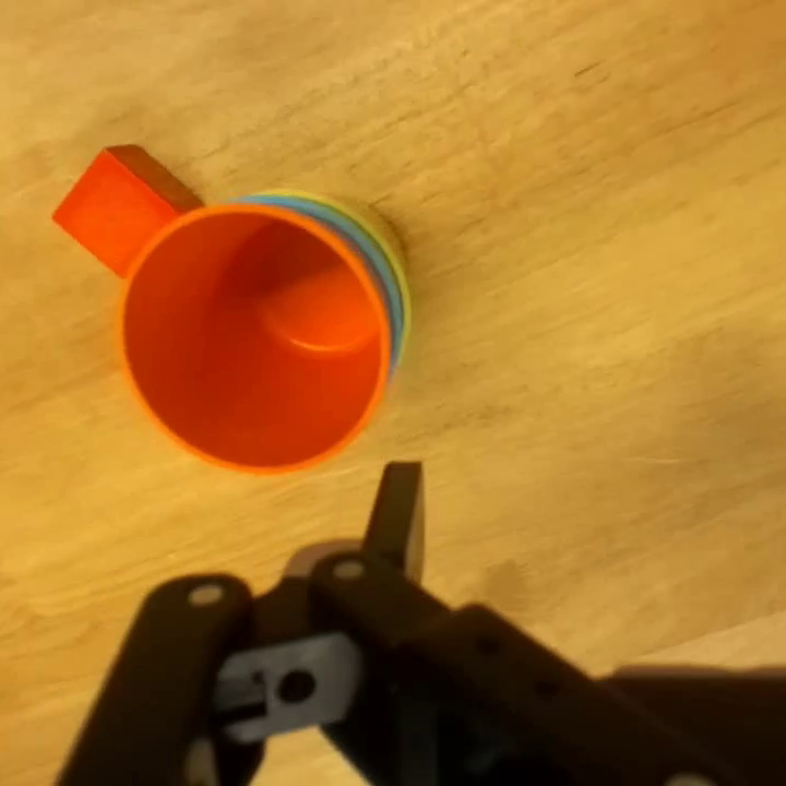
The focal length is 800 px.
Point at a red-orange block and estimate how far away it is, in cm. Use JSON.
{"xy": [124, 200], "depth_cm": 30.5}
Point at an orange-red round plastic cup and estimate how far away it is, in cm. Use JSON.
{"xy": [255, 320], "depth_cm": 33.5}
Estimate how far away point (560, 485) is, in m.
0.38
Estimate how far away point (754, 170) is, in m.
0.33
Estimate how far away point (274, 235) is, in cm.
32.7
